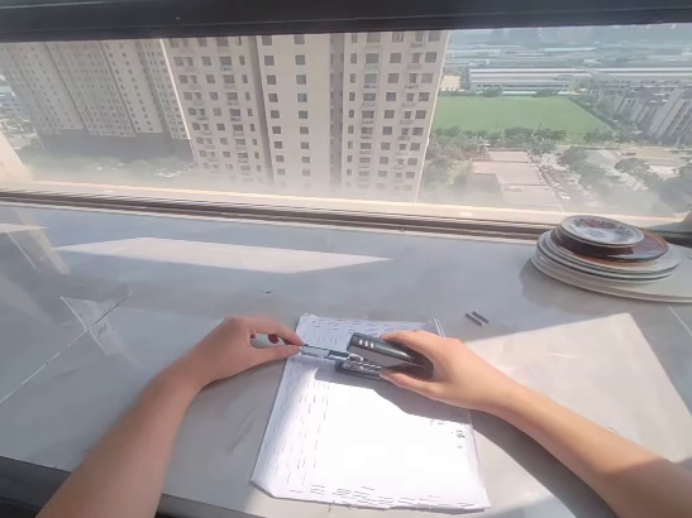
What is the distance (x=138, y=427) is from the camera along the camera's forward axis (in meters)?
0.326

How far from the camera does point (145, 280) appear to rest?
0.642 meters

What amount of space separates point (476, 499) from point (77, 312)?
0.595 meters

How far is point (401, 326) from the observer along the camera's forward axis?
1.762 feet

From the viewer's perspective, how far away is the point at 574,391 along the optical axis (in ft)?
1.456

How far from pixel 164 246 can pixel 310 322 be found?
421 mm

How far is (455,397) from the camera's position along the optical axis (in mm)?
385

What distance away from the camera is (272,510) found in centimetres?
30.4

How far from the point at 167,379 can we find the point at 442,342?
0.284 meters

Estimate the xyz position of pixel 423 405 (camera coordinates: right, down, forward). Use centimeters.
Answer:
(8.4, 21.1, 41.2)

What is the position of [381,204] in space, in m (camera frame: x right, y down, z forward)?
(0.081, -0.171, 0.990)

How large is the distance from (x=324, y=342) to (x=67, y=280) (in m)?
0.482

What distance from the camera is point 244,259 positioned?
71.6 cm

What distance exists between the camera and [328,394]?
0.423 metres

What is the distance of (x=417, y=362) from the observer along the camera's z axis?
0.409 m

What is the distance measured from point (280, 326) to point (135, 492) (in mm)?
247

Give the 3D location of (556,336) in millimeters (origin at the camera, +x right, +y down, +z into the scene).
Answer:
(279, 139, 535)
